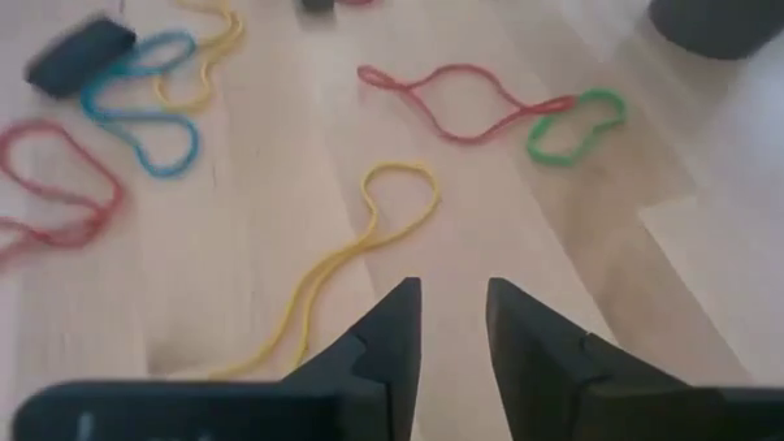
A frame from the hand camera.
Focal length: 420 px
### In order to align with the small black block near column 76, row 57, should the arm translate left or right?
Left, no doubt.

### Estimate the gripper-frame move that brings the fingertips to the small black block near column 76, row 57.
Move the gripper 19.5 centimetres to the left, 6.5 centimetres up and 15.0 centimetres forward.

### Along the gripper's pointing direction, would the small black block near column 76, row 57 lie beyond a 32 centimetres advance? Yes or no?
No.

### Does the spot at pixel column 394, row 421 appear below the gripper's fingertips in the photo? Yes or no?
Yes.

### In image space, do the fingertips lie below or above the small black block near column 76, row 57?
The fingertips appear below the small black block near column 76, row 57 in the camera image.

